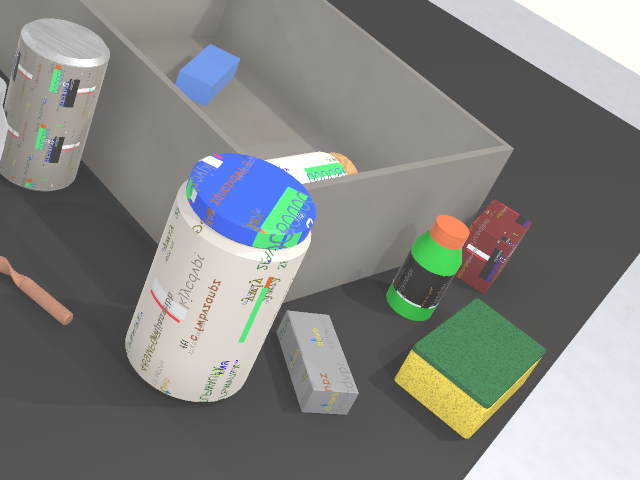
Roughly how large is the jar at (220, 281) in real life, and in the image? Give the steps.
Real span ≈ 16.5 cm
Edge pixels: (178, 398), (264, 161)
Apparent span = sqrt((264 - 178)^2 + (398 - 161)^2) = 252 px
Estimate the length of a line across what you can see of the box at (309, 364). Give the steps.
Real span ≈ 4.2 cm
Edge pixels: (289, 371), (343, 353)
Apparent span = sqrt((343 - 289)^2 + (371 - 353)^2) = 57 px
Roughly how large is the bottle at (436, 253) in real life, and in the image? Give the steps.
Real span ≈ 9.3 cm
Edge pixels: (402, 315), (456, 219)
Apparent span = sqrt((456 - 402)^2 + (315 - 219)^2) = 110 px
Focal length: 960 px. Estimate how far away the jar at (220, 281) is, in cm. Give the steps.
Distance from the camera = focal length * real span / apparent span = 960 * 16.5 / 252 = 62.9 cm
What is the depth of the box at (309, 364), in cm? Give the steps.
Distance from the camera = focal length * real span / apparent span = 960 * 4.2 / 57 = 70.7 cm
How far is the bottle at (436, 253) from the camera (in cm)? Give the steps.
Distance from the camera = focal length * real span / apparent span = 960 * 9.3 / 110 = 81.2 cm
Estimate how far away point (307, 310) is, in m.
0.767
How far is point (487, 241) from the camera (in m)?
0.864
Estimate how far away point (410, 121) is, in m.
0.936
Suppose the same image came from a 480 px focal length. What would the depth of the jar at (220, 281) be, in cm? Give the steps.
Distance from the camera = focal length * real span / apparent span = 480 * 16.5 / 252 = 31.4 cm
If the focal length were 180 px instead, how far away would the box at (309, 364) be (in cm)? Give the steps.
Distance from the camera = focal length * real span / apparent span = 180 * 4.2 / 57 = 13.3 cm
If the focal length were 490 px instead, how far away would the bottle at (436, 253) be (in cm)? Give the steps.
Distance from the camera = focal length * real span / apparent span = 490 * 9.3 / 110 = 41.4 cm
